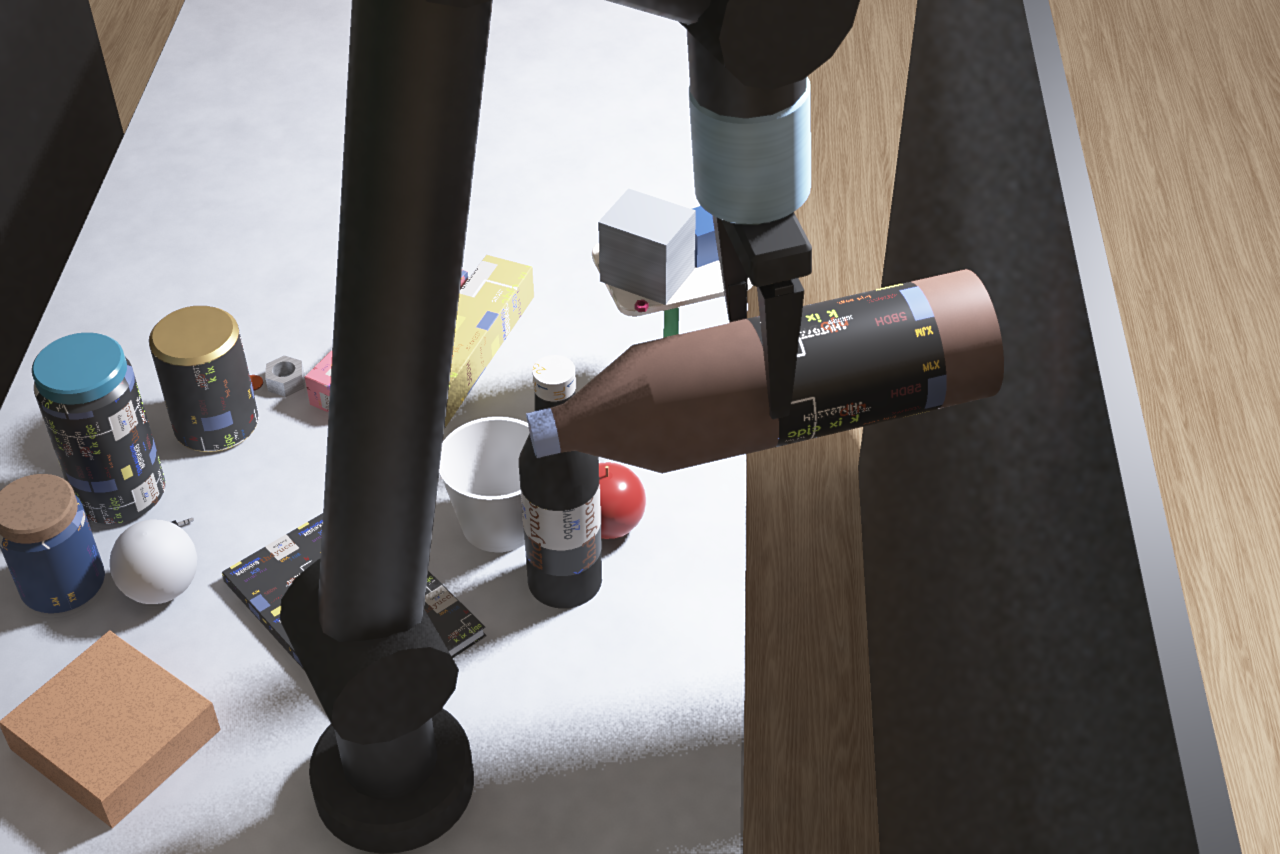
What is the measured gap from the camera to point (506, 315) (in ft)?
5.084

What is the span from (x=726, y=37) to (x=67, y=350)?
2.252 feet

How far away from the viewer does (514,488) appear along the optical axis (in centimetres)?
141.6

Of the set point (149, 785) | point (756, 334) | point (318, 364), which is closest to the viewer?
point (756, 334)

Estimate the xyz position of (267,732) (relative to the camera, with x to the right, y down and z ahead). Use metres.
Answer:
(-0.277, 0.227, 1.259)

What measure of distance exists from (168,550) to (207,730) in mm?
149

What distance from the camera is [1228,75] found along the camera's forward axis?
338.1 centimetres

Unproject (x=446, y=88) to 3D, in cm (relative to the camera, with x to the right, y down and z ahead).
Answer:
(-9.3, -16.3, 81.5)

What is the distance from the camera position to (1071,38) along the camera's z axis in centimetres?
347.9

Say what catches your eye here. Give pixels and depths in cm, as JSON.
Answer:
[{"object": "cup", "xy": [486, 472], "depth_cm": 140.7}, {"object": "bottle", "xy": [833, 387], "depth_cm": 109.5}]

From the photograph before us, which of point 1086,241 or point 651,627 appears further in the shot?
point 651,627

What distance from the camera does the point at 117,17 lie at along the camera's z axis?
3548 mm

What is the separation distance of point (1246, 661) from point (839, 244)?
104.2 cm

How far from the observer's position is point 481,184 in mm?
1732

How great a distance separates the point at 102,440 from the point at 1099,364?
0.765m

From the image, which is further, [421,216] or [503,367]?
[503,367]

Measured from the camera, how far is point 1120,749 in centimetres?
95.5

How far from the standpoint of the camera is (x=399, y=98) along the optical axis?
814mm
